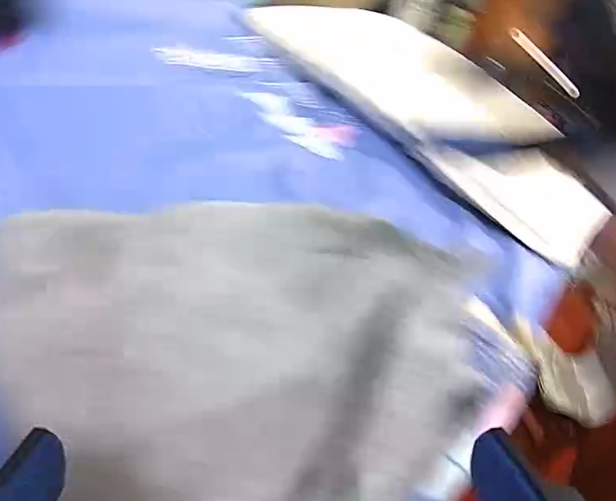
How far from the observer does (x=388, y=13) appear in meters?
1.494

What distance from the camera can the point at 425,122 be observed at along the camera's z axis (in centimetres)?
70.8

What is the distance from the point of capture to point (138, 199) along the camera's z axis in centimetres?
37.3

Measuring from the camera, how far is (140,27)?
0.617 metres

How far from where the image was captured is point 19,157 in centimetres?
33.8

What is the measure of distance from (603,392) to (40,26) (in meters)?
1.775

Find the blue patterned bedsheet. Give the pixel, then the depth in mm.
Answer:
[104, 139], 413 mm

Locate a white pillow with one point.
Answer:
(412, 91)

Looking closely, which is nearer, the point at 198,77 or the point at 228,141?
the point at 228,141

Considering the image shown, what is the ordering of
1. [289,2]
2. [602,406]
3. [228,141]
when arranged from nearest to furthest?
[228,141] < [289,2] < [602,406]

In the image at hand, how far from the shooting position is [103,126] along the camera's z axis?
1.399 ft

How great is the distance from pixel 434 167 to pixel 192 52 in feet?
1.277

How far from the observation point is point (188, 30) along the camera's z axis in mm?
702

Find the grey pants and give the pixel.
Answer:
(218, 389)

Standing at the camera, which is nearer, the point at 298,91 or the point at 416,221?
the point at 416,221

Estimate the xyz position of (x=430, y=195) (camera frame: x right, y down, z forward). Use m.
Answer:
(0.178, -0.080, 0.707)

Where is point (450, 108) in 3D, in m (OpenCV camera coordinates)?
(0.216, -0.216, 0.713)

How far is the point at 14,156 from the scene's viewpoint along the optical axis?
33.5cm

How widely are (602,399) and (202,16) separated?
160.8 centimetres

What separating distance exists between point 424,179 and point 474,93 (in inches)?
7.04
